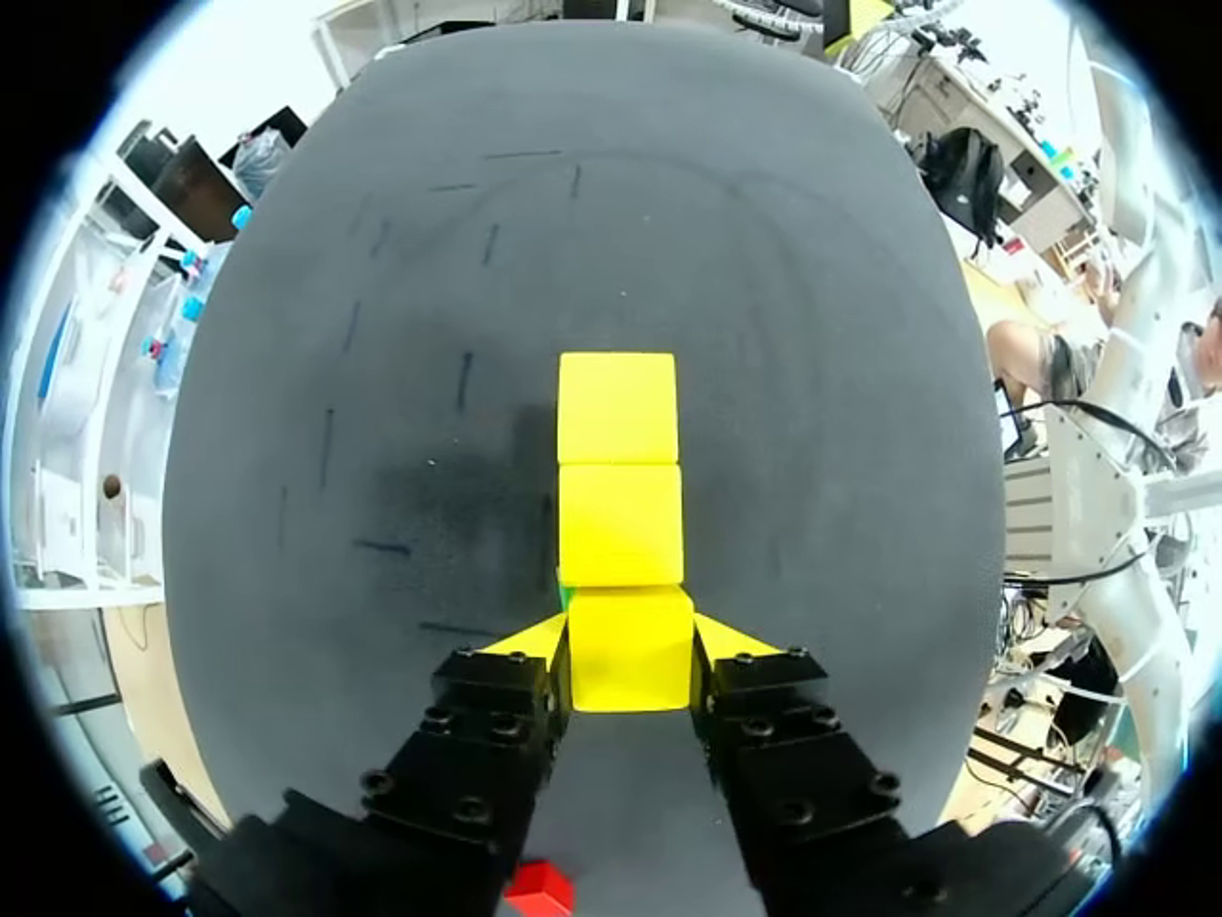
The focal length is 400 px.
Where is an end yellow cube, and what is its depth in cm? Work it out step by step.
Location: (621, 511)
Edges: (560, 525), (680, 525)
Apparent size = 680 - 560 = 120 px
Physical size ≈ 2.9 cm
Depth = focal length * physical size / apparent size = 400 * 2.9 / 120 = 9.7 cm
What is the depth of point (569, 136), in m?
0.223
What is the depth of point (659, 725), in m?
0.172
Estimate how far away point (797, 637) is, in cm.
18.4
